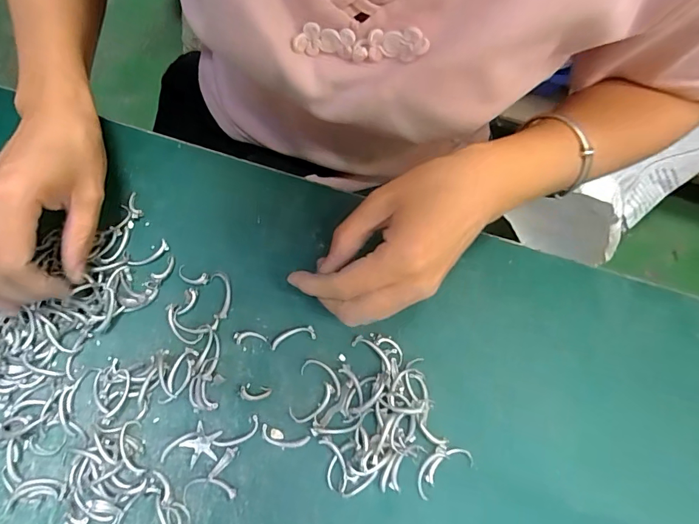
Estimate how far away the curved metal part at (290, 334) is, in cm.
27.6
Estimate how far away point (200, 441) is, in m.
0.252
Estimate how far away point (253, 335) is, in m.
0.275
